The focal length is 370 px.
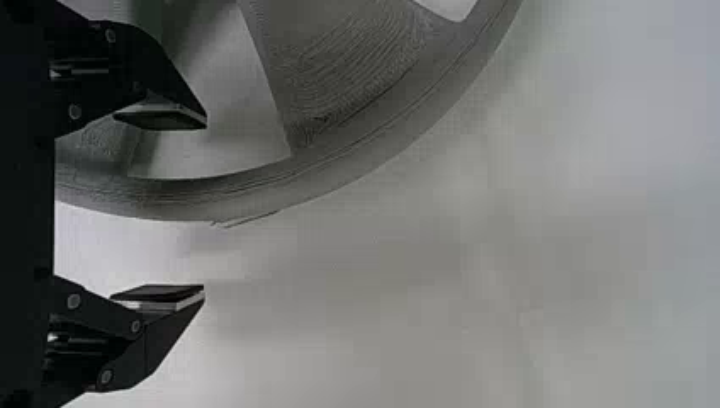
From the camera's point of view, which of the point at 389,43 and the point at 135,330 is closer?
the point at 135,330

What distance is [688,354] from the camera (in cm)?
17.2

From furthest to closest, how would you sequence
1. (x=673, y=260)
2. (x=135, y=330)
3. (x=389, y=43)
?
(x=673, y=260)
(x=389, y=43)
(x=135, y=330)

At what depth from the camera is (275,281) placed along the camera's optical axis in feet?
0.584

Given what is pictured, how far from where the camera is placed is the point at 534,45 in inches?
7.04

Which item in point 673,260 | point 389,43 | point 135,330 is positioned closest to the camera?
point 135,330

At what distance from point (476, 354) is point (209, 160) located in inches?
6.24

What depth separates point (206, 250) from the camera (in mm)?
180

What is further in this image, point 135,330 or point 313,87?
point 313,87

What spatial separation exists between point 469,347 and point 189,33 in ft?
0.675

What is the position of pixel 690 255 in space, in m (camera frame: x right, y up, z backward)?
(0.157, -0.023, -0.173)

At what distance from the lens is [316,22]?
0.157 metres

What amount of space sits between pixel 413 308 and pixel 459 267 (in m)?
0.029

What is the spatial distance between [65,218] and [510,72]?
23.4 cm

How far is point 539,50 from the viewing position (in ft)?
0.586

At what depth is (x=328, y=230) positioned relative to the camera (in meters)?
0.178

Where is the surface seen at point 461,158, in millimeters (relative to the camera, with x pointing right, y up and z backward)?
(48, 23, -178)

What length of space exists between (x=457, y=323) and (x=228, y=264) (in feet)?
0.376

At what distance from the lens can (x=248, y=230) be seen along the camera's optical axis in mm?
180

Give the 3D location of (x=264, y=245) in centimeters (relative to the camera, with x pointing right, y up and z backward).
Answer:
(-4.8, -1.9, -17.9)

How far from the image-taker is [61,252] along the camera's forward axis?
0.182 m

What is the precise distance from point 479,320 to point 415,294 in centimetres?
3.3

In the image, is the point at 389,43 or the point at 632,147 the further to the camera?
the point at 632,147
